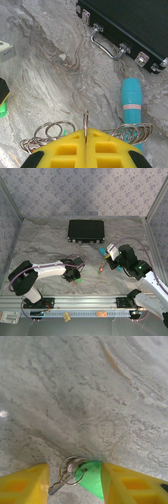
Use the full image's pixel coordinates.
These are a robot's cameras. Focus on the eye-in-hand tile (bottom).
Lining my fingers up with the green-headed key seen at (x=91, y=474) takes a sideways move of 1.2 cm right.
